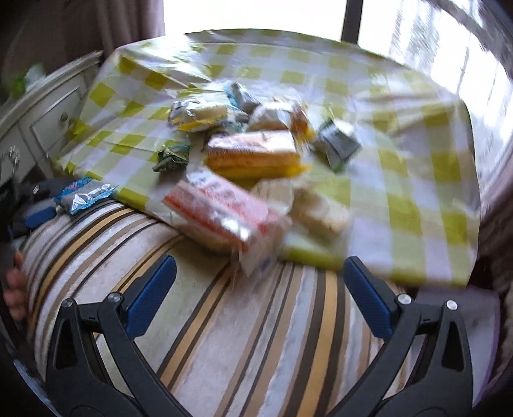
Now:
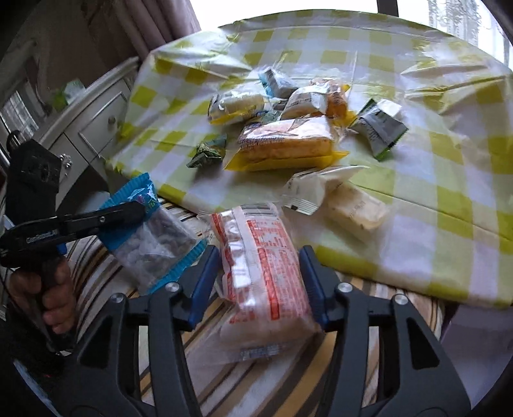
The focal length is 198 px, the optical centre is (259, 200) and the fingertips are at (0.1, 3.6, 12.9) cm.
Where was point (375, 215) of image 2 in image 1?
[341, 218]
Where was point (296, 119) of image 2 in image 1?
[263, 132]
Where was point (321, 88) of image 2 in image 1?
[287, 106]
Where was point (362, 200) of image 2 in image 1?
[329, 206]
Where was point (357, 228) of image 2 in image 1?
[326, 230]
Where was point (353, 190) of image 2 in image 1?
[320, 197]
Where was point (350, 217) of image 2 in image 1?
[320, 220]
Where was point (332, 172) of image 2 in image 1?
[298, 182]
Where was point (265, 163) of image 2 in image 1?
[233, 171]
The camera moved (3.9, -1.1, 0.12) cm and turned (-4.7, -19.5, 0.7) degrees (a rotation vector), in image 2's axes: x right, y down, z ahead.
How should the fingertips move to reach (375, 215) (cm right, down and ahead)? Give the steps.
In image 1: (341, 218)
Lens distortion: too large to triangulate
Depth by eye ≈ 14.2 cm
Right of the camera ≈ 9.5 cm
Down from the camera ≈ 1.2 cm
From the fingertips = (right, down, depth) - fingertips = (9.5, 1.2, 14.2) - (0.1, 3.6, 12.9) = (9.4, -2.4, 1.3) cm
Between the fingers? no
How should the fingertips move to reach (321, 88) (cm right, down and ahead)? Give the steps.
In image 1: (287, 106)
Lens distortion: too large to triangulate
Depth by eye ≈ 21.6 cm
Right of the camera ≈ 8.0 cm
Down from the camera ≈ -14.4 cm
From the fingertips = (right, down, depth) - fingertips = (8.0, -14.4, 21.6) - (0.1, 3.6, 12.9) = (7.9, -18.0, 8.7) cm
Between the fingers? no
